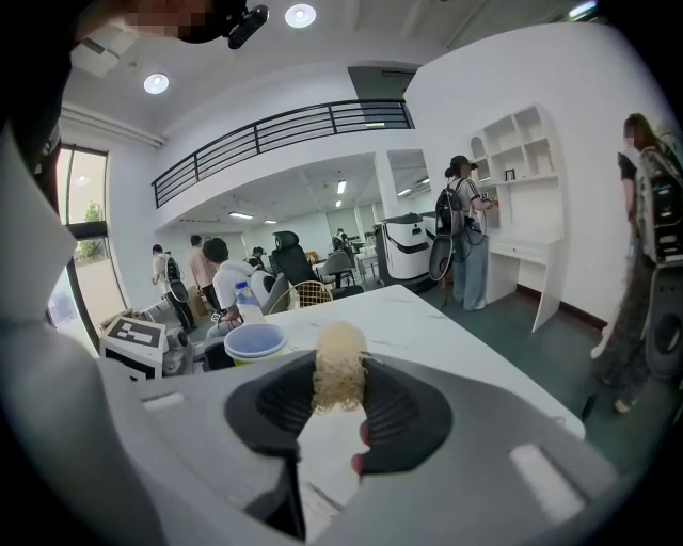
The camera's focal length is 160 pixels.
Q1. For the log: distance between the surface at [474, 187] and the cup at [254, 344] (metres)? Roughly is fine. Just the number.
A1. 1.8

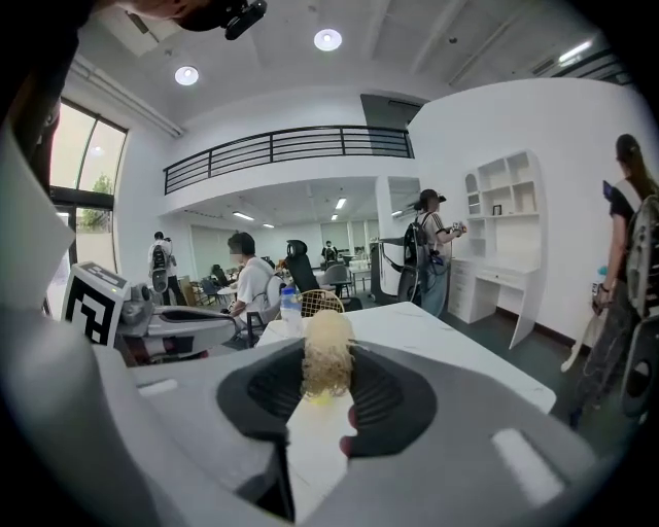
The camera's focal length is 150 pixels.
Q2. For the log: distance between the surface at [243, 181] and the surface at [317, 219] (metres)? Roughly is fine. Just the number.
A2. 3.4

